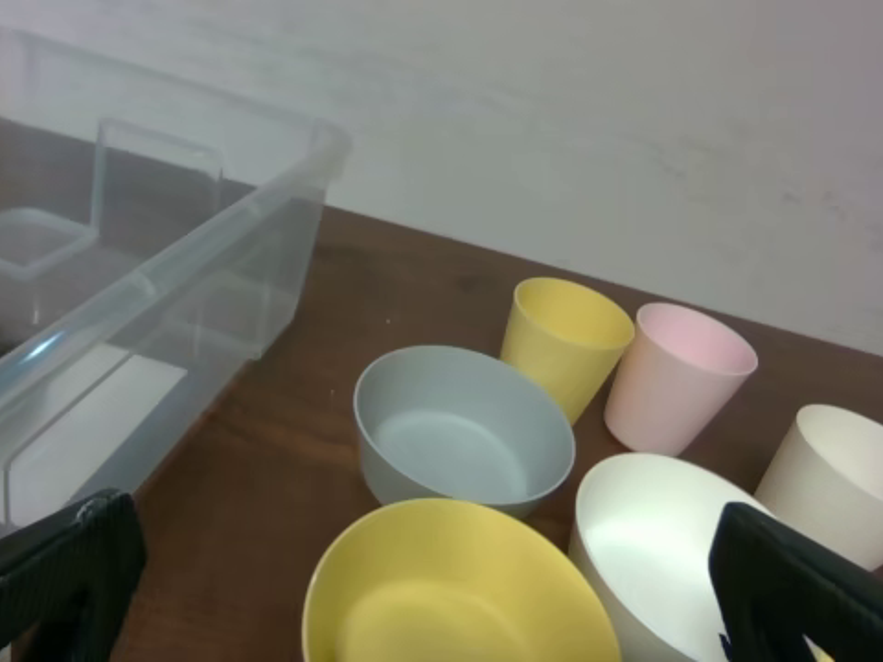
Operator: What up/down adjustment of the end effector, in its own frame, centers it on the yellow bowl at pixel x=442, y=587? (in millimeters)
Robot: down by 148 millimeters
Operator: What is the projected distance from the fingertips to the yellow bowl at pixel x=442, y=587 along the approach direction? (in millimeters)
Robot: 125 millimeters
Operator: Before grasping the yellow bowl at pixel x=442, y=587, should you move the gripper right?
Robot: yep
Operator: Must the jaws be moved left so they line up with the yellow cup at pixel x=580, y=348?
Robot: nope
